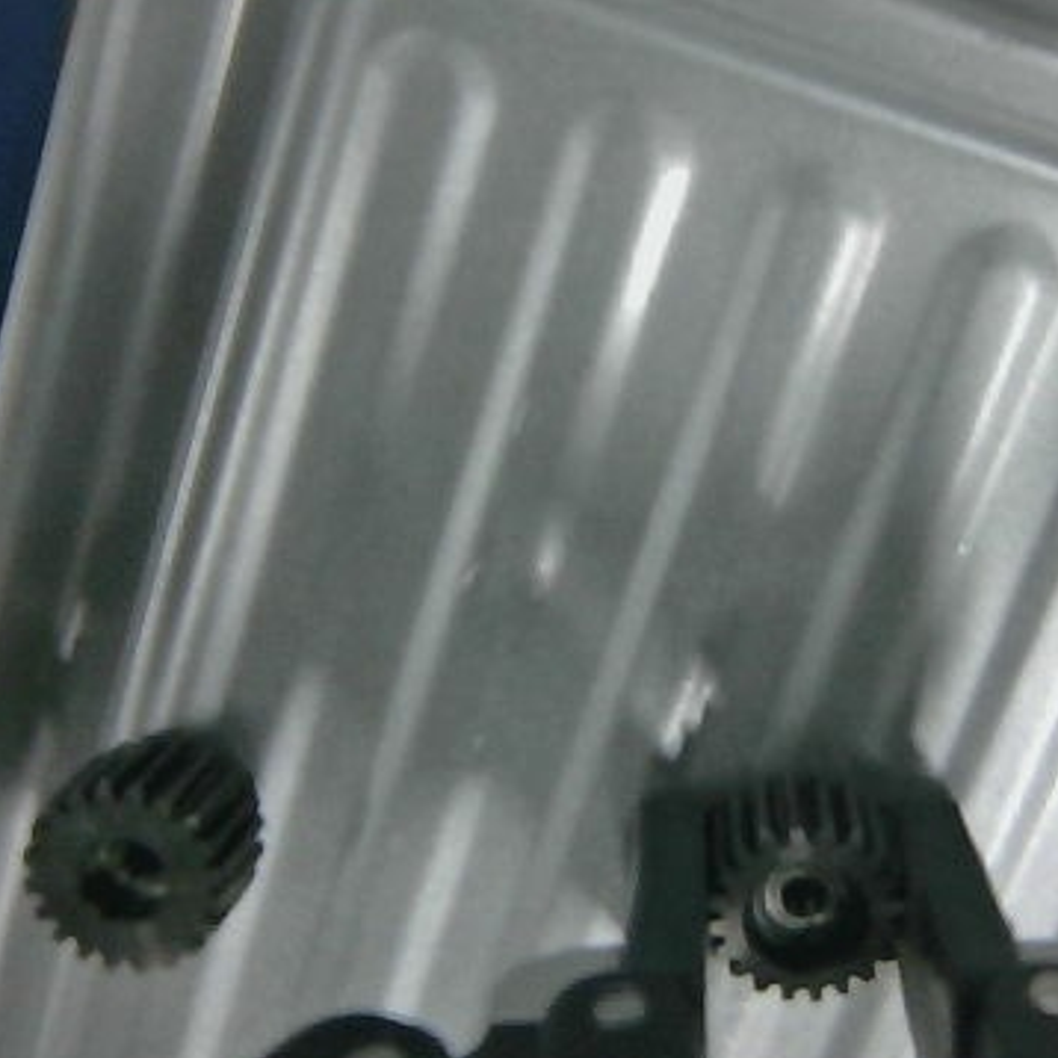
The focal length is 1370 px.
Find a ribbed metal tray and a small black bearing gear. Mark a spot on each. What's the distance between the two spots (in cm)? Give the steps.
Ribbed metal tray: pixel (654, 276), depth ~ 14.2 cm
Small black bearing gear: pixel (143, 849), depth ~ 14.0 cm
Offset in the image plane ~ 7.9 cm
Depth offset = 14.2 - 14.0 = 0.2 cm
Total distance = sqrt(offset in the image plane**2 + depth offset**2) = sqrt(7.9**2 + 0.2**2) = 7.9 cm
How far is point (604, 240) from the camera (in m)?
0.141
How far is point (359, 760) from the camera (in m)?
0.152
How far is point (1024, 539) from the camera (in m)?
0.150
